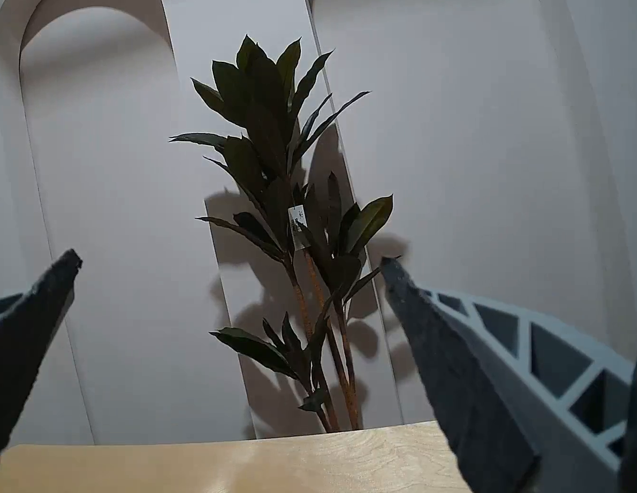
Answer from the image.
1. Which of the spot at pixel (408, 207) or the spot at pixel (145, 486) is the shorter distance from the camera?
the spot at pixel (145, 486)
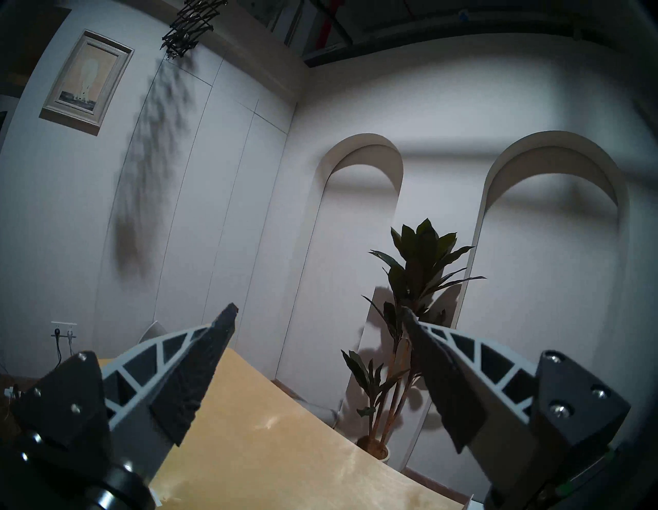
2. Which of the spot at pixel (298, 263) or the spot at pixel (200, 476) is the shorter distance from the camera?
the spot at pixel (200, 476)
